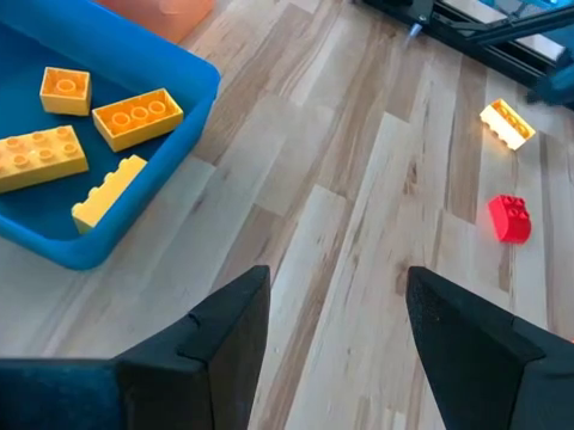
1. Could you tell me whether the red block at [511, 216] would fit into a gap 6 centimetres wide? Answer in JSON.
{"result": true}
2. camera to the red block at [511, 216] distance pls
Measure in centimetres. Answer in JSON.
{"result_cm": 40.2}
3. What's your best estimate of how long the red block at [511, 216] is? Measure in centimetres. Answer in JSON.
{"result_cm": 5.3}
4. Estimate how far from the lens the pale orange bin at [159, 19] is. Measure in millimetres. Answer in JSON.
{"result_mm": 366}
